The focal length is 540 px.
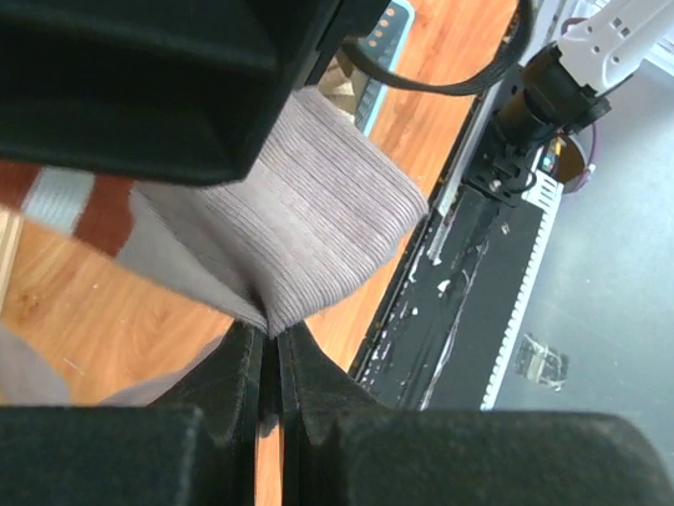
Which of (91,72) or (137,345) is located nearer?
(91,72)

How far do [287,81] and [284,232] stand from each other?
0.044 meters

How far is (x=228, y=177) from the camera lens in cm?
8.4

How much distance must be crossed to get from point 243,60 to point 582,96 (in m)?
0.543

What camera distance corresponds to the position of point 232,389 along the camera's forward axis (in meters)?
0.085

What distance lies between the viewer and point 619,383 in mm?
602

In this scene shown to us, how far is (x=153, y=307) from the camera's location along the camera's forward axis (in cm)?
46.5

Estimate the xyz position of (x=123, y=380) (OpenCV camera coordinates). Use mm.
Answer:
(-180, 108, 438)

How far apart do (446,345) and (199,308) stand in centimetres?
24.5

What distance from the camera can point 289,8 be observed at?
6.5cm

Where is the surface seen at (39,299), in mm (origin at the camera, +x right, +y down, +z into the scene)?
(-255, 40, 434)

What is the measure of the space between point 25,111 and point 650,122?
840 mm

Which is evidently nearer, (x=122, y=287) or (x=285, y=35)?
(x=285, y=35)

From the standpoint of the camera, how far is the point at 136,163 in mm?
77

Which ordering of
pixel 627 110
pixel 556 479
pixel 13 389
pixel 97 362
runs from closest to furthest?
1. pixel 556 479
2. pixel 13 389
3. pixel 97 362
4. pixel 627 110

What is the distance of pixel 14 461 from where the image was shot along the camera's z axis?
30mm

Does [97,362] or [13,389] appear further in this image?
[97,362]

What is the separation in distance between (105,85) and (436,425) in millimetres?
68

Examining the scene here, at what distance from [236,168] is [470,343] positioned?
0.506 metres

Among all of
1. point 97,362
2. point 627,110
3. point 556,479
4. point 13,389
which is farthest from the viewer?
point 627,110

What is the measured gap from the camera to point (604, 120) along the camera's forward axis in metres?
0.731

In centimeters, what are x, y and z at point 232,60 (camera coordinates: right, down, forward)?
(-1.4, -2.5, 6.7)

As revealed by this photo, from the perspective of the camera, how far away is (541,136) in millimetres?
628
